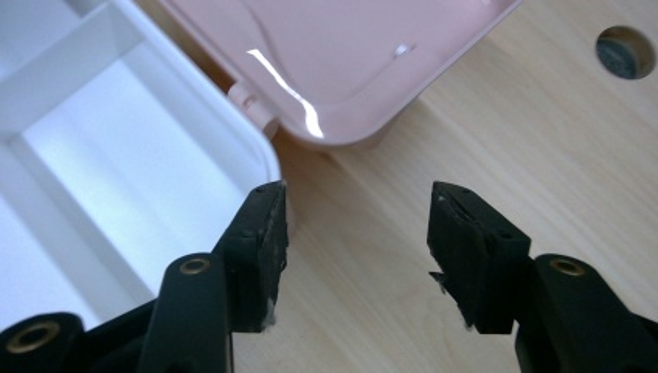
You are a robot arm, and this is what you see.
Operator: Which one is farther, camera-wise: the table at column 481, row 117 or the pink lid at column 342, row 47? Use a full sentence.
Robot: Of the table at column 481, row 117 and the pink lid at column 342, row 47, the one with the larger depth is the table.
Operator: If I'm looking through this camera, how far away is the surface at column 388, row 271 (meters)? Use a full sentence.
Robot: In camera coordinates, the surface at column 388, row 271 has a depth of 0.235 meters.
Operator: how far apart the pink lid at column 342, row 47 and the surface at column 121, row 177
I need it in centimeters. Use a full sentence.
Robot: The pink lid at column 342, row 47 and the surface at column 121, row 177 sit about 11.6 centimeters from each other.
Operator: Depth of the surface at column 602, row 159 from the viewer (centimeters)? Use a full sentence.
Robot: Along the camera's viewing axis, the surface at column 602, row 159 is 25.5 centimeters out.
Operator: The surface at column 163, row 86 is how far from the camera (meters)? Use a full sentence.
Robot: The camera sees the surface at column 163, row 86 at a depth of 0.143 meters.
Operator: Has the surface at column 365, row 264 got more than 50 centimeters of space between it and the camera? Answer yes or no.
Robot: no
